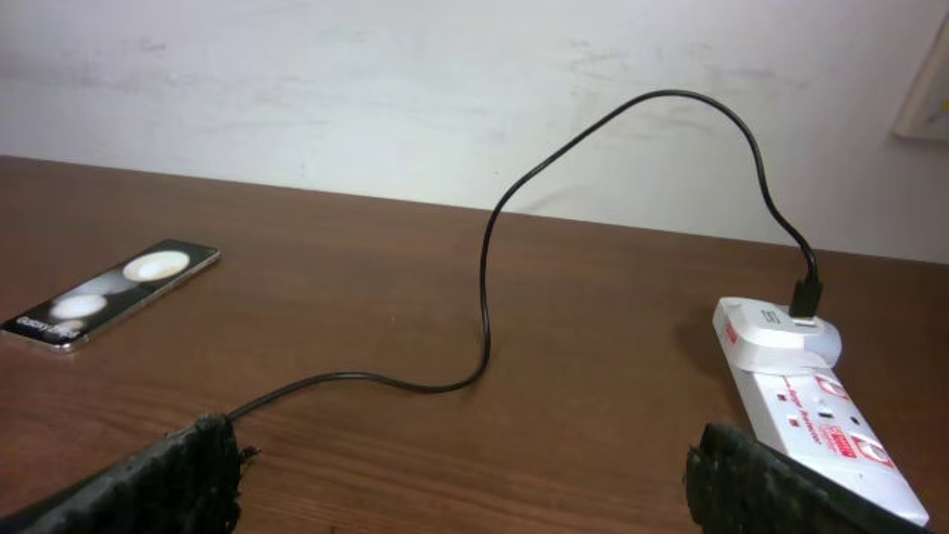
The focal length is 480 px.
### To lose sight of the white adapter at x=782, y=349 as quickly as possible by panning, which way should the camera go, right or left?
Left.

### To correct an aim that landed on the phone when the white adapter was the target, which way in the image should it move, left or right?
Right.

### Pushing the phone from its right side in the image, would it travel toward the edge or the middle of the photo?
The edge.

